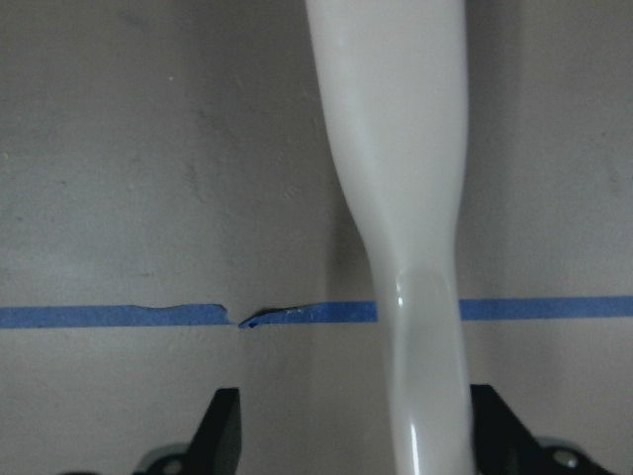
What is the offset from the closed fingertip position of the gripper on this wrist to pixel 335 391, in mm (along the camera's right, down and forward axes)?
(-5, 11, 47)

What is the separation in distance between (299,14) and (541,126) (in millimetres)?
98

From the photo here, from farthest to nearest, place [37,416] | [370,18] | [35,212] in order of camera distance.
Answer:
[37,416], [35,212], [370,18]

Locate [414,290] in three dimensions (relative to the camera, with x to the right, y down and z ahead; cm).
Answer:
(2.6, 1.6, 12.8)

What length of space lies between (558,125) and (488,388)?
0.330 feet

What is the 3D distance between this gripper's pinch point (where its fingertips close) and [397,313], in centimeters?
4.9

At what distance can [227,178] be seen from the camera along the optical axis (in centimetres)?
17.6

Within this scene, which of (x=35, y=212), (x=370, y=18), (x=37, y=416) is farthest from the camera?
(x=37, y=416)

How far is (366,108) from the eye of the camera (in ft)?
0.386

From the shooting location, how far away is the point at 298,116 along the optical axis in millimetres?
170

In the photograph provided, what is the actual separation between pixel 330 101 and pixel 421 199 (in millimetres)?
36

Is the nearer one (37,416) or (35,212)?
(35,212)

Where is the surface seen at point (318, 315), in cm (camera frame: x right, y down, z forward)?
(-0.2, 3.4, 19.5)

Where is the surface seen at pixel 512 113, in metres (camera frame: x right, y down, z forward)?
(0.071, -0.045, 0.170)

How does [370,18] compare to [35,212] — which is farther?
[35,212]

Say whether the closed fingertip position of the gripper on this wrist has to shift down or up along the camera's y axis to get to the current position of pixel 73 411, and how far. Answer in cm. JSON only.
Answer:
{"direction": "down", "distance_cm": 2.1}

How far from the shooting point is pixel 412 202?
0.408 ft

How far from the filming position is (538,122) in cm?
17.1

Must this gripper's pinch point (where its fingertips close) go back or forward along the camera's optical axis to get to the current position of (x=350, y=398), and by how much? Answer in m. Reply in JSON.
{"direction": "forward", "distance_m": 0.049}

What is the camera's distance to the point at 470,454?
13.8 cm

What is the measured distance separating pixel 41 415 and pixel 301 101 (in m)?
0.184

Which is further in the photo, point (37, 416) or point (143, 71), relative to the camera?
point (37, 416)

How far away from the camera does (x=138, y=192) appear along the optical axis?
17.8 cm

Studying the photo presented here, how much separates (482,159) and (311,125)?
0.067m

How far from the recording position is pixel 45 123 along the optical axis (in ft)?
0.556

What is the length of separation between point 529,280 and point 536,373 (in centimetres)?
4.7

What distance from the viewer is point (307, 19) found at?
16.0cm
